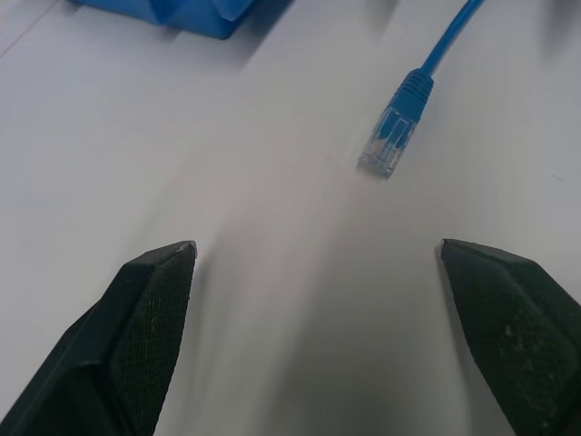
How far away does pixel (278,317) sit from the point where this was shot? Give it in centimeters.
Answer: 10.8 centimeters
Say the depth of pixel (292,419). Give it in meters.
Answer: 0.095 meters
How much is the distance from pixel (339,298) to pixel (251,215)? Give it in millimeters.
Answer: 42 millimeters
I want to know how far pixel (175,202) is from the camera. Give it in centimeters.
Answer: 13.5 centimeters
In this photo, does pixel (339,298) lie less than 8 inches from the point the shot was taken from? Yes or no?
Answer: Yes
